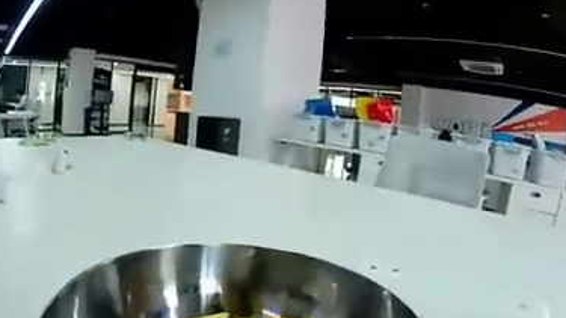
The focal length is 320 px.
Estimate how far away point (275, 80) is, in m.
2.948
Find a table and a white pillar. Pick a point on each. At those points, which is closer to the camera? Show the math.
Table: pixel (21, 207), depth: about 47.9 cm
White pillar: pixel (255, 58), depth: about 288.9 cm
Depths: 47.9 < 288.9
Closer: table
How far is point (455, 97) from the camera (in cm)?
671.3
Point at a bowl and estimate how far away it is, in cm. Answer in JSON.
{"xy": [352, 312], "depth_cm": 17.5}
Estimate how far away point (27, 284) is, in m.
0.267
